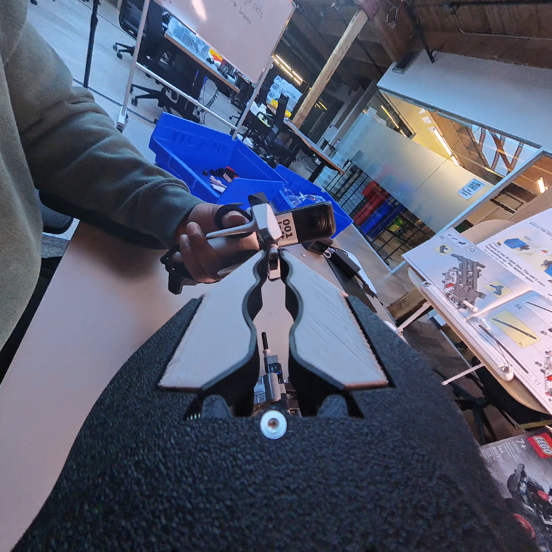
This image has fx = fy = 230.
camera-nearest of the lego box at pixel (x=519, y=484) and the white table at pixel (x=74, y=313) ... the white table
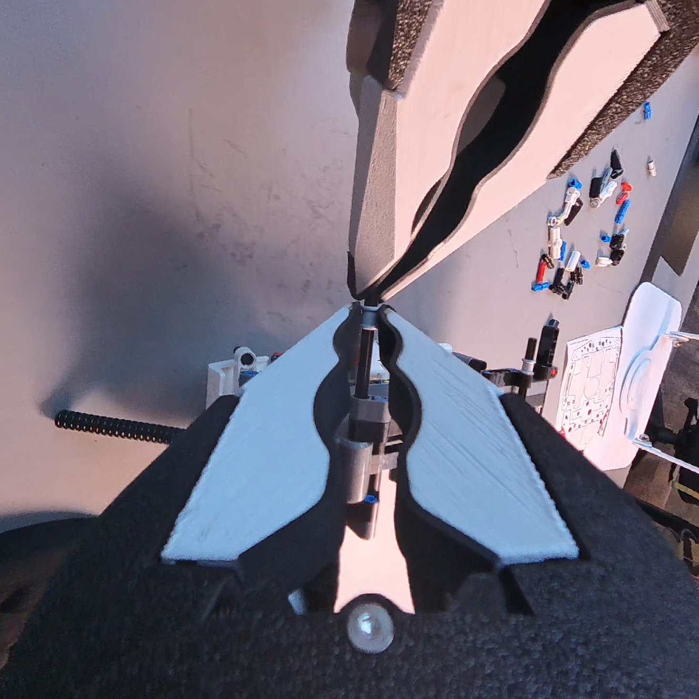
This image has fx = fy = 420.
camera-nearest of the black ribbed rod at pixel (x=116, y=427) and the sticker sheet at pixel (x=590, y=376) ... the black ribbed rod
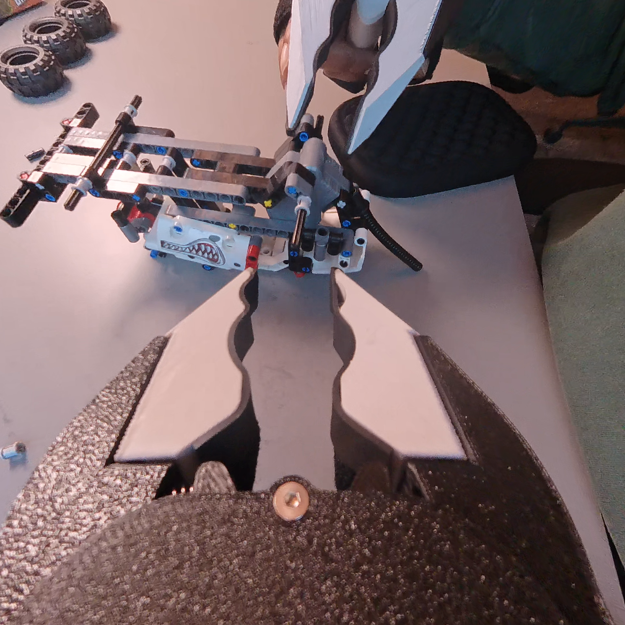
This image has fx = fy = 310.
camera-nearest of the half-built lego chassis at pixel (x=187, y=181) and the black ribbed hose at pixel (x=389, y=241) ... the half-built lego chassis
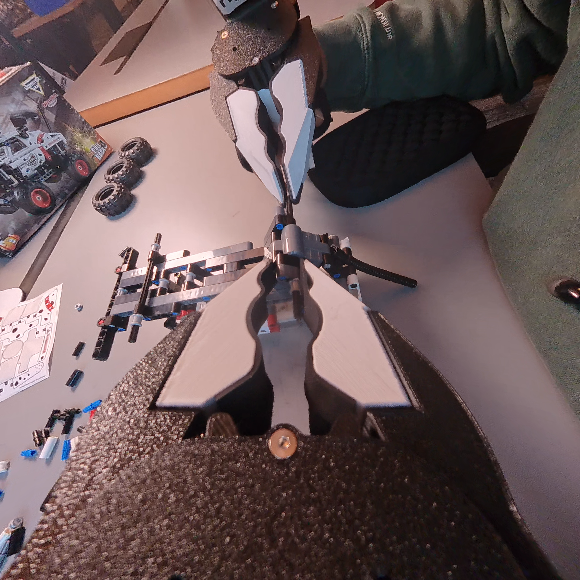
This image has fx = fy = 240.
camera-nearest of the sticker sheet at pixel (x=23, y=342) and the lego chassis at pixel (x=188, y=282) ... the lego chassis
